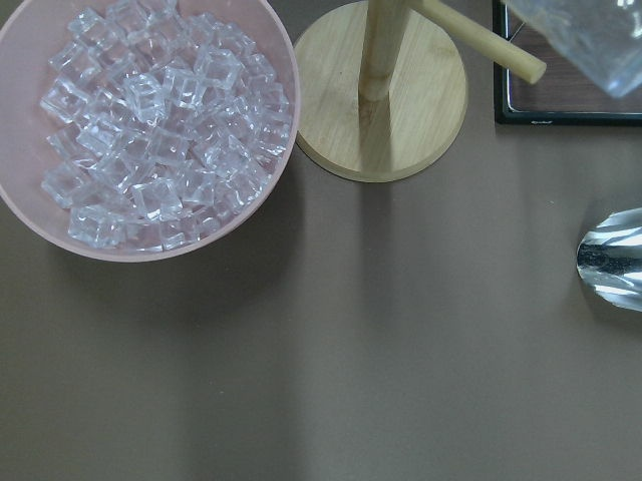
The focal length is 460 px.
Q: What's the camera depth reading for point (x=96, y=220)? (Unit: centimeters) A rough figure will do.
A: 29 centimetres
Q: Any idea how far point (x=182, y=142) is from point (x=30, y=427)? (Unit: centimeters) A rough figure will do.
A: 25 centimetres
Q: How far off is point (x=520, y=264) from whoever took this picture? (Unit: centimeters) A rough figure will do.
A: 37 centimetres
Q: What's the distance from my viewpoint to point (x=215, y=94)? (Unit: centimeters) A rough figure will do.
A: 33 centimetres
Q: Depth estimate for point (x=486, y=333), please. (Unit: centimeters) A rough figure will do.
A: 36 centimetres
